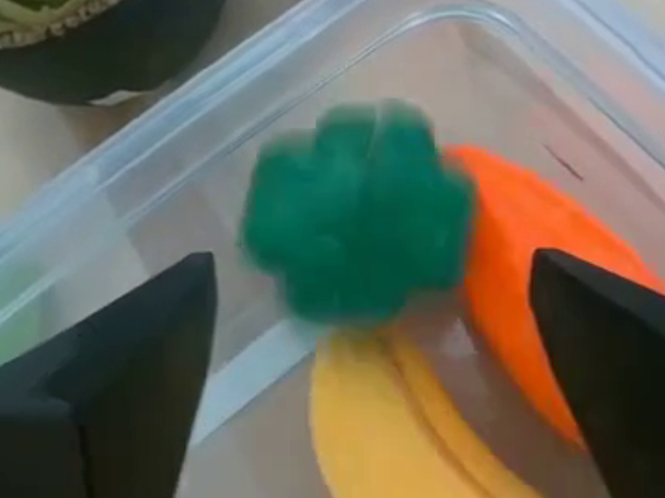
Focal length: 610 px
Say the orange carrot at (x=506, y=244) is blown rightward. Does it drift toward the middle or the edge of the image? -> the edge
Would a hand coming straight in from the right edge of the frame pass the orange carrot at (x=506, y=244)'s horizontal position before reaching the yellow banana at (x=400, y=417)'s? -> yes
